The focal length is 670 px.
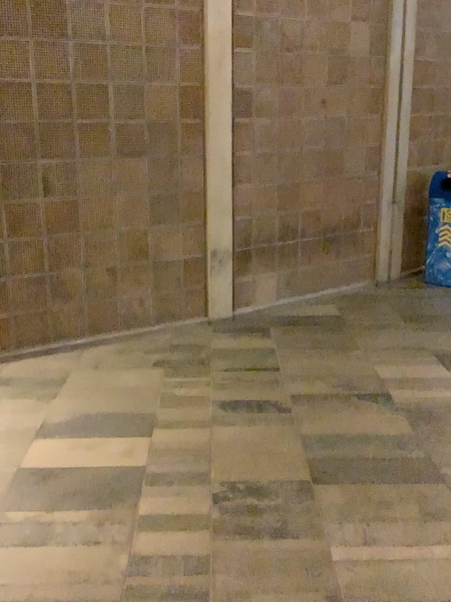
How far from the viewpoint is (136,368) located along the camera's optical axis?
14.4 ft

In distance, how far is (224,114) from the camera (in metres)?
4.89

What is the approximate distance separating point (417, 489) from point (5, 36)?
3.46m

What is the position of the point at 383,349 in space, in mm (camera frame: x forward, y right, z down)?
(4632, 1086, 331)

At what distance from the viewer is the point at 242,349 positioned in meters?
4.69

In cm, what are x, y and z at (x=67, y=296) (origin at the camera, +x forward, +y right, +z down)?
(467, -110, -3)

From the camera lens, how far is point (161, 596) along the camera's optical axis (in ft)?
7.79

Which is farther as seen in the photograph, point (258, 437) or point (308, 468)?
point (258, 437)

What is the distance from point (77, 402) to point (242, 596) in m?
1.81

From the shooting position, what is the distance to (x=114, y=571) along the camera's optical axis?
2.50 m

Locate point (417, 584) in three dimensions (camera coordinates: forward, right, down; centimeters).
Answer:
(242, 68, 99)

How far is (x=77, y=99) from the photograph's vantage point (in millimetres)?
4355

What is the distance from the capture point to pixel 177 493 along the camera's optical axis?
9.79 ft

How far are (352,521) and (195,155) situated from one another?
9.78 feet

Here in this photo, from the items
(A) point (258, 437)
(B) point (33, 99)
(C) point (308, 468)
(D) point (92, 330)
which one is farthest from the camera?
(D) point (92, 330)

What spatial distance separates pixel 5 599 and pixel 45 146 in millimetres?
2869

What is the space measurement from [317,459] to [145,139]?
256 centimetres

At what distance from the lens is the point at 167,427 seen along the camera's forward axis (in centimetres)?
359

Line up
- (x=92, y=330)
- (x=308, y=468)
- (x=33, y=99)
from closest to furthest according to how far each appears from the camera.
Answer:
(x=308, y=468), (x=33, y=99), (x=92, y=330)

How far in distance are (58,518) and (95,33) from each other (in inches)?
120

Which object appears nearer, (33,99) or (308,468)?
(308,468)

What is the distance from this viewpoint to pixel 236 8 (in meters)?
4.79
